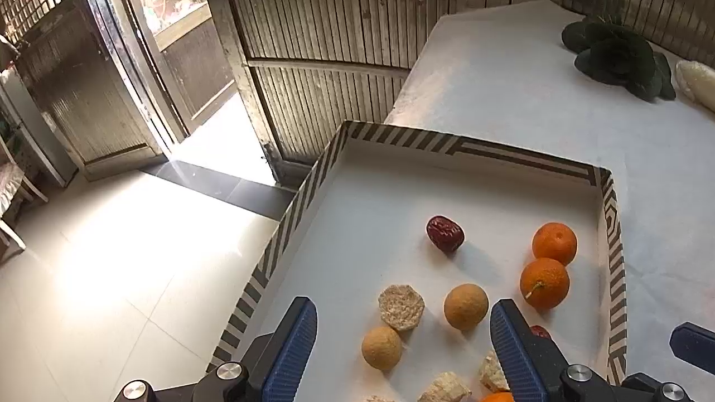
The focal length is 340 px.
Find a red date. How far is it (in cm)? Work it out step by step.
Location: (445, 233)
Endpoints: (430, 219), (458, 247)
Apparent size = √((458 - 430)² + (247 - 219)²) = 40 px
Actual size ≈ 2.7 cm
Depth = focal length × actual size / apparent size = 340 × 2.7 / 40 = 23.0 cm
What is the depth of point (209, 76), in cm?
162.3
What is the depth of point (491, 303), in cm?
21.4
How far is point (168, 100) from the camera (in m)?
1.42
